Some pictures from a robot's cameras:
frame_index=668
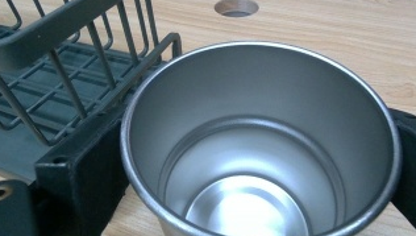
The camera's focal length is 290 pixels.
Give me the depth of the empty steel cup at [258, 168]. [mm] About 130 millimeters.
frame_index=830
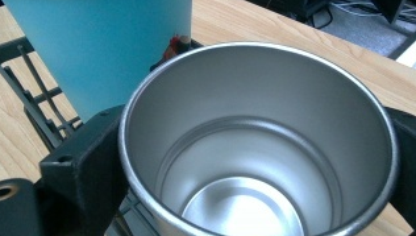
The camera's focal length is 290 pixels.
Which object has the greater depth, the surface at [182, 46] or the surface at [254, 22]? The surface at [254, 22].
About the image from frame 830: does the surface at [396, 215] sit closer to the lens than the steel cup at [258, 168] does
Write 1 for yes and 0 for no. 0
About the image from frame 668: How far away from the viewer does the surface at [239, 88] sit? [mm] About 110 millimeters.
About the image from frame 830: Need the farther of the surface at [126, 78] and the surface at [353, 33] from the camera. The surface at [353, 33].
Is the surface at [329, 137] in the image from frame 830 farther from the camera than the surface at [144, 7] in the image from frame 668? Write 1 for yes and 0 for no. 0
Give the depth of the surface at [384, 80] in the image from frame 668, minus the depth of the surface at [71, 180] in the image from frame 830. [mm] 153 millimeters.
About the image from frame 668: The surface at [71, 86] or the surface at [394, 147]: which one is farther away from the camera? The surface at [71, 86].
